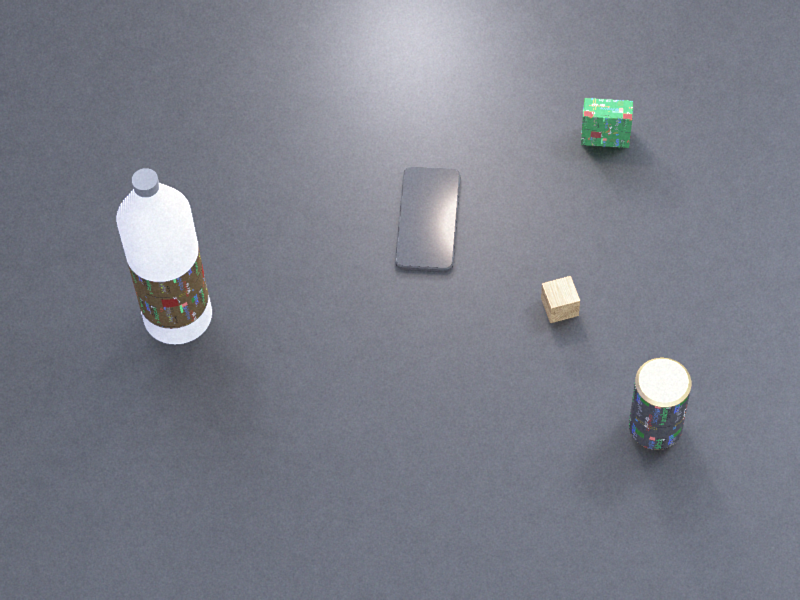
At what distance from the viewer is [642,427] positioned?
2.47 m

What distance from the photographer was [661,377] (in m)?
2.43

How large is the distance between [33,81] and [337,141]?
433mm

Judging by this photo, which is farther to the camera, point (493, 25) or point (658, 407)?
point (493, 25)

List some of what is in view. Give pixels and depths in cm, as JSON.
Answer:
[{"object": "box", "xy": [607, 122], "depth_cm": 269.3}, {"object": "can", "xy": [659, 403], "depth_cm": 241.1}]

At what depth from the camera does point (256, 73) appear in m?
2.82

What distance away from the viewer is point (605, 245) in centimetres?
266.4

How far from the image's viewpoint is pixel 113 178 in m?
2.74

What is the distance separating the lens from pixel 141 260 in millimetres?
2437

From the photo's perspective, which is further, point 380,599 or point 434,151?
point 434,151

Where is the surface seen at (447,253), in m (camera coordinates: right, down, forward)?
(0.061, -0.060, 2.654)

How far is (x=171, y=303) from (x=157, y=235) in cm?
14.5

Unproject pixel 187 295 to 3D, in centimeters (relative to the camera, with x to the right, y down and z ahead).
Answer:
(-26.0, -0.6, 252.0)

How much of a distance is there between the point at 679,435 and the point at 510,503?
0.733ft

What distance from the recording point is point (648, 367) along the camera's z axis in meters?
2.43

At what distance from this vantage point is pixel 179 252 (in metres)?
2.44

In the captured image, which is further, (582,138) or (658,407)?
(582,138)

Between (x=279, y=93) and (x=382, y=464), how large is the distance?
57.8cm
